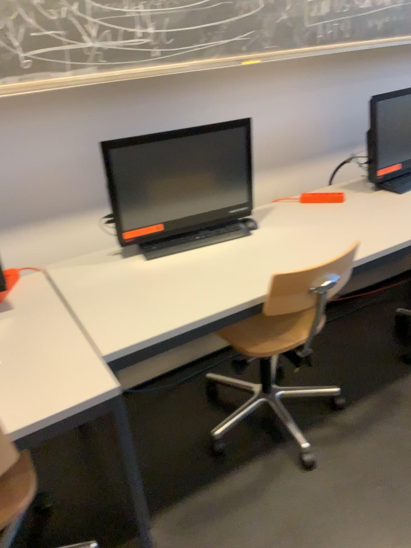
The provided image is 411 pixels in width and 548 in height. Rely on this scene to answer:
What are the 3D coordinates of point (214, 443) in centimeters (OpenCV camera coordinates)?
(4, 70, 183)

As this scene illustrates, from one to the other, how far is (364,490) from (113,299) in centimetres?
108

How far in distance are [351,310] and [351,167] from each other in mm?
799

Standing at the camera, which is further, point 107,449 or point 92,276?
point 107,449

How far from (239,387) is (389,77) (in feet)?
6.19

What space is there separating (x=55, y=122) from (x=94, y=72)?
32 centimetres

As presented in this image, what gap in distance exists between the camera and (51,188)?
1873mm

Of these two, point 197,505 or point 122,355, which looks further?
point 197,505

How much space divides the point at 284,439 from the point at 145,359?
0.78 m

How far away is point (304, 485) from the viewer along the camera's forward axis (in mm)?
1621

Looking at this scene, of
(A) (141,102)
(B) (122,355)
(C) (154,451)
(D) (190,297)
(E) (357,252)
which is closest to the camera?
(B) (122,355)

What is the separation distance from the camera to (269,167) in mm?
2381

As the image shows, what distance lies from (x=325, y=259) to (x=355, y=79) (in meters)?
1.34

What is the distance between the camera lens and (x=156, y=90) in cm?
194

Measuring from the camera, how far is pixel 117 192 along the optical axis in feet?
5.49

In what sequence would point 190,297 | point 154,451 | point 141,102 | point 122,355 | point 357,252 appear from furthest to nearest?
point 141,102 → point 154,451 → point 357,252 → point 190,297 → point 122,355

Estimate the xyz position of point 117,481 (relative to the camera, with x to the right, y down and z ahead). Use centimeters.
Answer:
(-32, 80, 171)

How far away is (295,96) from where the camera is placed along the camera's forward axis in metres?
2.31

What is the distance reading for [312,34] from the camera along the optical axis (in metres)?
1.94

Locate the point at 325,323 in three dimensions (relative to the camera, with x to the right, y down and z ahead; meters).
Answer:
(0.66, 0.30, 2.50)

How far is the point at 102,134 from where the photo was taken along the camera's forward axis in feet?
6.20

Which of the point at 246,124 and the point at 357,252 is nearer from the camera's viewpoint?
the point at 357,252

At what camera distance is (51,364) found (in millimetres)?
1182
